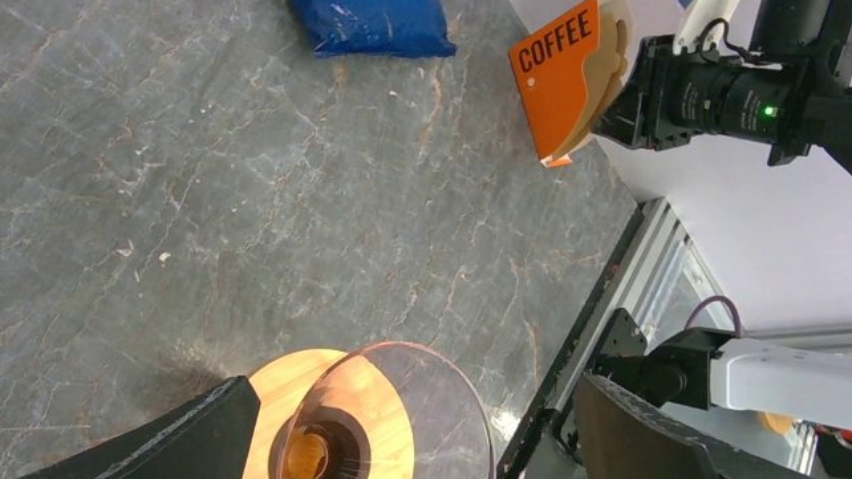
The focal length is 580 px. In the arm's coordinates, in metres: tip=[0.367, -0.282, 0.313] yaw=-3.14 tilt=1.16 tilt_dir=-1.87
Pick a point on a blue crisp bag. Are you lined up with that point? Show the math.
Blue crisp bag: at (358, 24)
Where the gripper would land if lowered vertically: (166, 407)
Offset right in the picture ~ 0.116 m
Offset up in the picture ~ 0.316 m
Picture right, in the arm's axes = (cos(yaw), sin(yaw)) = (cos(-3.14), sin(-3.14)) = (-1.000, -0.002)
Picture up, in the arm's axes = (-sin(yaw), cos(yaw)) = (0.002, -1.000)
Move = offset right * picture right + offset up * picture up = 0.116 * (-1.000, -0.002) + 0.316 * (0.002, -1.000) = (-0.115, -0.316) m
Goal = tip + move = (0.367, -0.282) + (-0.115, -0.316) = (0.252, -0.598) m
Length of the move = sqrt((-0.115)**2 + (-0.316)**2) = 0.336 m
Lined up (within 0.02 m)? 0.336 >= 0.02, so no
